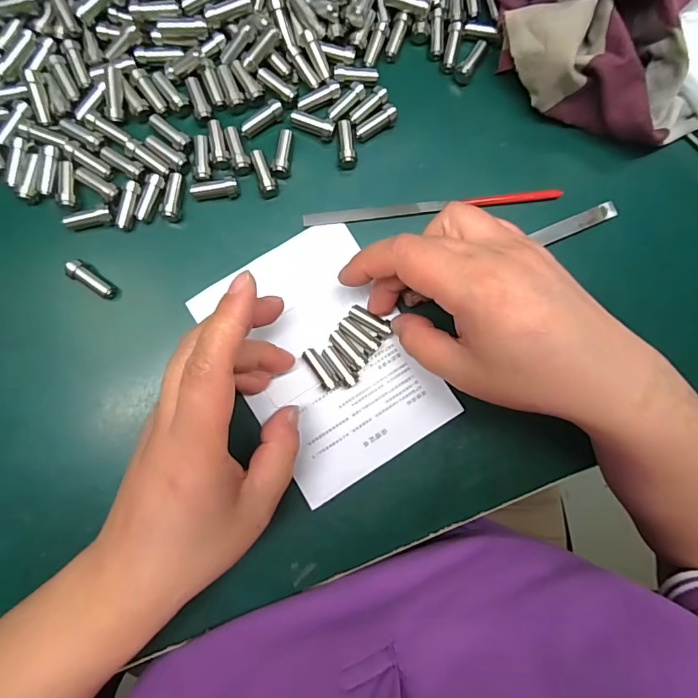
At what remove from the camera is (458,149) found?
0.886 feet

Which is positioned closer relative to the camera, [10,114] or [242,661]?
[242,661]

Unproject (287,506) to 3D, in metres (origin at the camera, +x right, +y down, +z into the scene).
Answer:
(-0.035, 0.089, 0.246)

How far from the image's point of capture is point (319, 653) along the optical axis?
0.219 metres

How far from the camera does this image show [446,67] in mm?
265

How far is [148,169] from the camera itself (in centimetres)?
24.8

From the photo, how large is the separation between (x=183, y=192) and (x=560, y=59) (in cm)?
22.1

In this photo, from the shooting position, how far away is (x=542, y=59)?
241 mm

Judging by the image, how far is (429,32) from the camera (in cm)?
26.2

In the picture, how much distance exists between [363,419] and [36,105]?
0.838 feet

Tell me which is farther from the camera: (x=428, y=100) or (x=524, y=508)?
(x=524, y=508)

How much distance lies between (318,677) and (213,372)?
158mm

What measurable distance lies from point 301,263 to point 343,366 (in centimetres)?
6.6

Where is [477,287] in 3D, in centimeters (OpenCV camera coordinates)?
(5.4, -2.6, 18.2)

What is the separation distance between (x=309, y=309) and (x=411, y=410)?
0.085 metres

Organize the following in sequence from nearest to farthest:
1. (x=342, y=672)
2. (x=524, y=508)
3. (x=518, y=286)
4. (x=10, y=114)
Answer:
(x=518, y=286)
(x=342, y=672)
(x=10, y=114)
(x=524, y=508)

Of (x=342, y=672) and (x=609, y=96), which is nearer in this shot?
(x=342, y=672)

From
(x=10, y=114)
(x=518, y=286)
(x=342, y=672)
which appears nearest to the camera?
(x=518, y=286)

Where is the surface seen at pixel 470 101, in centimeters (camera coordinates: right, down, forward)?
(7.6, -15.5, 27.3)

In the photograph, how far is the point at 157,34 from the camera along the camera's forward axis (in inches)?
9.75

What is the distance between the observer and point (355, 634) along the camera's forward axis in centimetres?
22.4

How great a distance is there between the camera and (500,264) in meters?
0.185

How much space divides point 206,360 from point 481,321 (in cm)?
11.5
